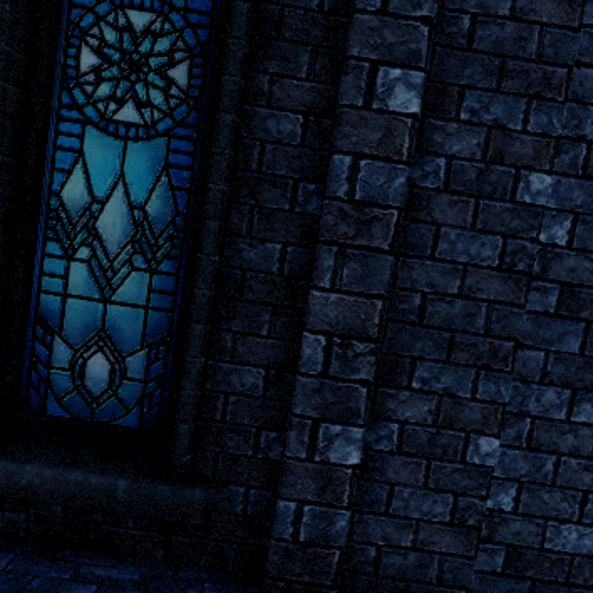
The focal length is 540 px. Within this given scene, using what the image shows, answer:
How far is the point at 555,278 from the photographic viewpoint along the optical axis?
3.07 metres

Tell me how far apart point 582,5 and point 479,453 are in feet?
8.19

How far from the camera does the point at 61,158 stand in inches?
134

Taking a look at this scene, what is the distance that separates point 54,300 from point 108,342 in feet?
1.42

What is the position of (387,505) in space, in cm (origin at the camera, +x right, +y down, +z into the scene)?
(53, 123, 306)

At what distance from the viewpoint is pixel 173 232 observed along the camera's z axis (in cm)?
343

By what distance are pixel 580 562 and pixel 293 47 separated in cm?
344

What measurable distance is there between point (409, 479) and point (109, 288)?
220cm

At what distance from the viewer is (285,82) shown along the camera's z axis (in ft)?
10.5

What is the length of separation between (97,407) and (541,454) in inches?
108

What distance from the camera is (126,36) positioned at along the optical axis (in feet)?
11.2

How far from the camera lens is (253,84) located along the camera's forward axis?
10.5ft

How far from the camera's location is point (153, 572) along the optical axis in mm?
3102

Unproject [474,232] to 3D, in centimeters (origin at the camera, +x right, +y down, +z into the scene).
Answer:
(99, -34, 305)

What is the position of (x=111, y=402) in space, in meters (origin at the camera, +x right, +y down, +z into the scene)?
(-1.22, 0.71, 3.44)

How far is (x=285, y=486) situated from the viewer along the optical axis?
2.97m

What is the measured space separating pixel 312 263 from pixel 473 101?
123cm

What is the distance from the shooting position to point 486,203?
10.0ft
